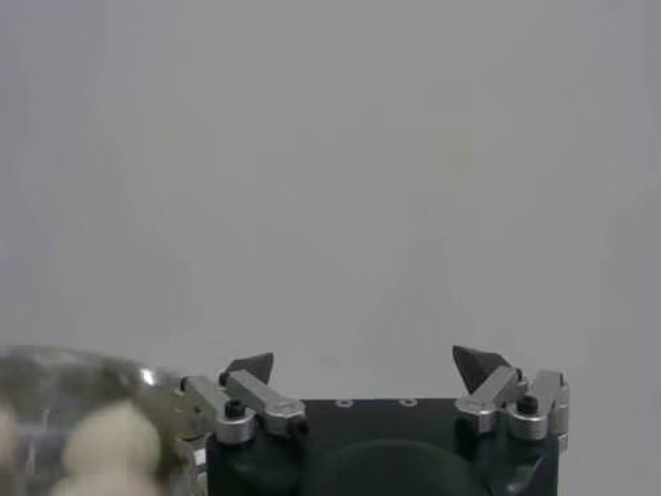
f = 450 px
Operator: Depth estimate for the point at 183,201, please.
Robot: 71.5 centimetres.
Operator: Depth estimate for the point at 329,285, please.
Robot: 61.4 centimetres.
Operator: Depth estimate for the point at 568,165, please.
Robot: 52.9 centimetres.
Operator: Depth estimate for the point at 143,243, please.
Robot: 72.2 centimetres.
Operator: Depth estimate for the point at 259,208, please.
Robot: 67.2 centimetres.
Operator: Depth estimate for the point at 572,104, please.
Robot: 54.2 centimetres.
